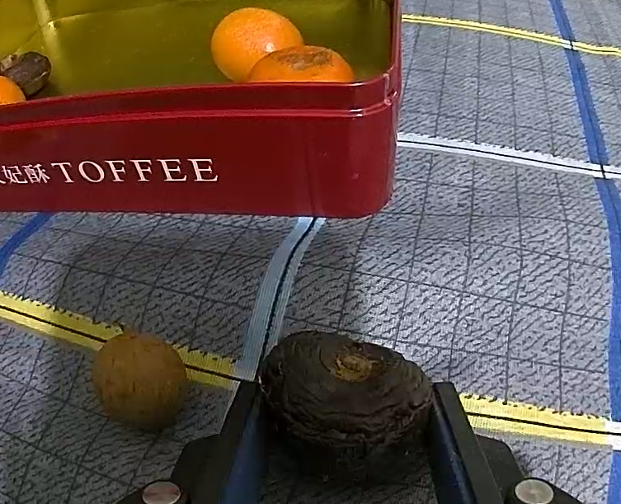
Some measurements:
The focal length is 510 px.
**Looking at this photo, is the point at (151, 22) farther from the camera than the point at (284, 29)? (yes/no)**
yes

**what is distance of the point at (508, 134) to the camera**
approx. 190 millimetres

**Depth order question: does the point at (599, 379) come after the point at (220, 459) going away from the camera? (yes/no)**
yes

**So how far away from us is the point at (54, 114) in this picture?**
approx. 142 millimetres

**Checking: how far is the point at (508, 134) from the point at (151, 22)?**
approx. 214 millimetres

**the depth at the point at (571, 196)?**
approx. 167 millimetres

